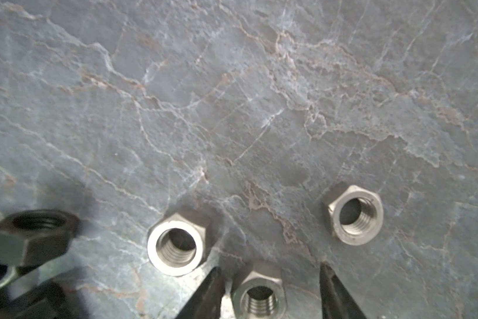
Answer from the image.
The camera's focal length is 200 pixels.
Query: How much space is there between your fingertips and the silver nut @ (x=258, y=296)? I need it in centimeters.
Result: 1.3cm in a straight line.
